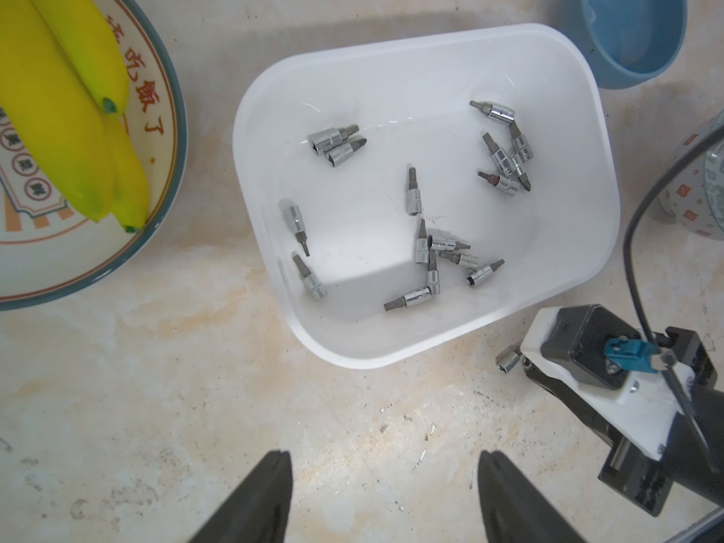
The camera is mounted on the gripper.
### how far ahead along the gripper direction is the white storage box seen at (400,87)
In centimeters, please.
16.9 centimeters

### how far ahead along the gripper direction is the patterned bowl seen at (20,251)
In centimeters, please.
10.2 centimeters

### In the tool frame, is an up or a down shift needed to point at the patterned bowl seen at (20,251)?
Up

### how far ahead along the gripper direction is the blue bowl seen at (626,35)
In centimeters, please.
28.1 centimeters

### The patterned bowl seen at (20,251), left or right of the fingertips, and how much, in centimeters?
Left 20.4 centimeters

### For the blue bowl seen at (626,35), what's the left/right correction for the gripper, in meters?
Right 0.232 meters

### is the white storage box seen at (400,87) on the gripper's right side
Yes

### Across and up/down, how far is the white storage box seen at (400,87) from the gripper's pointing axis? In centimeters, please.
Right 1.8 centimeters, then up 10.5 centimeters

